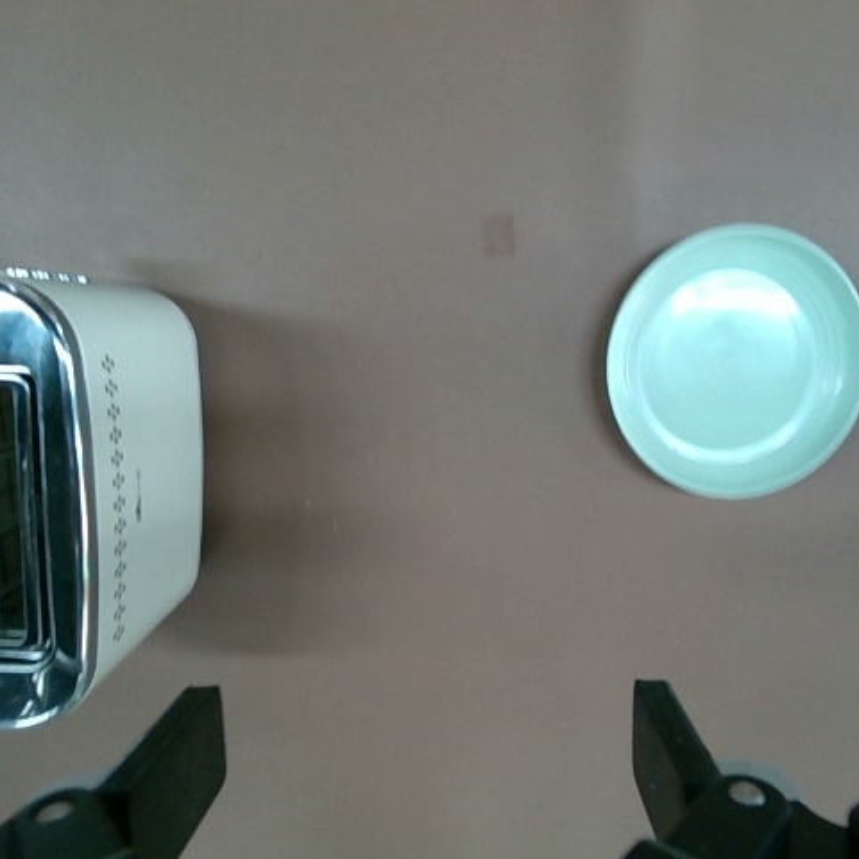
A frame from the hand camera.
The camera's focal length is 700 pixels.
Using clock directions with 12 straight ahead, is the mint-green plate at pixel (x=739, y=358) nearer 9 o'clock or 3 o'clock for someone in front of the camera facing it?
9 o'clock
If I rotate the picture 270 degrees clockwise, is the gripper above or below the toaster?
Above
